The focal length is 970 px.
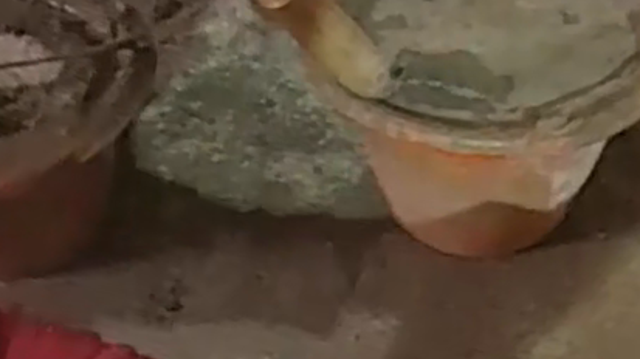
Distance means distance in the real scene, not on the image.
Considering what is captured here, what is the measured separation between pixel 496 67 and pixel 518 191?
92 millimetres

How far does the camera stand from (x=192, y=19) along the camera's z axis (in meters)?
1.014

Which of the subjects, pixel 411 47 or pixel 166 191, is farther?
pixel 166 191

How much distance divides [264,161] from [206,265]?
0.362 feet

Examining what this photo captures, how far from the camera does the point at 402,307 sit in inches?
29.34

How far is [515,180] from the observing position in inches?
26.77

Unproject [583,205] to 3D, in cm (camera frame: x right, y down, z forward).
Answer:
(21.9, 2.1, 79.9)

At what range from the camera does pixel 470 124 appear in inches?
25.76

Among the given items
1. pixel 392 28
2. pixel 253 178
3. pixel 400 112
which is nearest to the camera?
pixel 400 112

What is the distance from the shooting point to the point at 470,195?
706mm

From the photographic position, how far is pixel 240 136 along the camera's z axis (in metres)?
0.868

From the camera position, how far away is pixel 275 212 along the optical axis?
815 mm

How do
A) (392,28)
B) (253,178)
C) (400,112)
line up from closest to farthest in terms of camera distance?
(400,112) < (392,28) < (253,178)

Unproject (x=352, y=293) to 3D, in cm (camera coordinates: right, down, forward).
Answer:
(2.6, 8.9, 75.7)

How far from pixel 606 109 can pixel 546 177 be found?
6.9cm

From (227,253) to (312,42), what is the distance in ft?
0.787

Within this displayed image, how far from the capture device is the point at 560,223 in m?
0.785

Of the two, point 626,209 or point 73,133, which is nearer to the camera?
point 73,133

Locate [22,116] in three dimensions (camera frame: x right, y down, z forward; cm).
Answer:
(-21.6, -4.6, 71.3)

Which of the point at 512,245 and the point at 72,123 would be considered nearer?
the point at 72,123

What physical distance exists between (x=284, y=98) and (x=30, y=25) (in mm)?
235

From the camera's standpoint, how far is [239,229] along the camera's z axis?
80.9 centimetres

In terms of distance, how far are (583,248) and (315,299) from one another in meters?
0.217
